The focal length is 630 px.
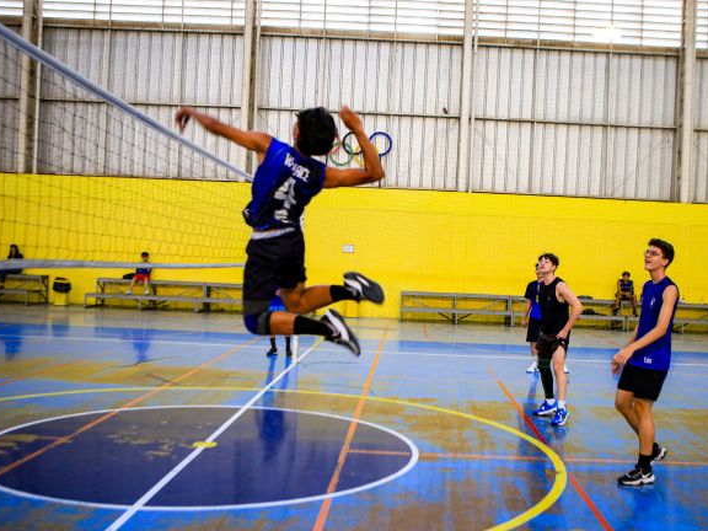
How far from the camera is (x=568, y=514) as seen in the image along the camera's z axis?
4208mm

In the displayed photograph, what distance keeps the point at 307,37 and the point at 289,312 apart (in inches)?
673

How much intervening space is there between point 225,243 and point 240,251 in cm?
51

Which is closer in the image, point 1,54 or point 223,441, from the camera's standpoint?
point 223,441

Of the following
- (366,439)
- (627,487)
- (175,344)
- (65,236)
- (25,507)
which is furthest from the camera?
(65,236)

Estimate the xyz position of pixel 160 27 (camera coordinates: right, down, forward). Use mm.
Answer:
(-5939, -7300, 19486)

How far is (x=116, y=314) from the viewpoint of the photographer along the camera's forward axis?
55.1 ft

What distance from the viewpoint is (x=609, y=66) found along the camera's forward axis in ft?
63.4

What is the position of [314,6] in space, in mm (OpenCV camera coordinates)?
(-1228, -7974, 19491)

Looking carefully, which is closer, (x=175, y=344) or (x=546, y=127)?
(x=175, y=344)

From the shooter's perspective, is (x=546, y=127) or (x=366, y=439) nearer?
(x=366, y=439)

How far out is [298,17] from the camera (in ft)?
64.0

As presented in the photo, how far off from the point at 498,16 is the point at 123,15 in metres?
11.6

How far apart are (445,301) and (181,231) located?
8039 mm

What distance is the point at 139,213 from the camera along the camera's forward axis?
18.8 metres

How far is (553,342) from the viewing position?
23.3ft

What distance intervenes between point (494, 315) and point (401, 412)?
1262 cm

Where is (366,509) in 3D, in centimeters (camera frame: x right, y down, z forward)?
(9, 161, 417)

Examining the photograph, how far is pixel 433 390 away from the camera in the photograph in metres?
8.36

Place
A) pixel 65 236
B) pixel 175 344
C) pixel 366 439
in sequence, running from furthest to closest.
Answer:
1. pixel 65 236
2. pixel 175 344
3. pixel 366 439

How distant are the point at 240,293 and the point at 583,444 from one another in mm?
14205

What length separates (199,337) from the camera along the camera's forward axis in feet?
42.0

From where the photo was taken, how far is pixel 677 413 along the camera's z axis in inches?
296
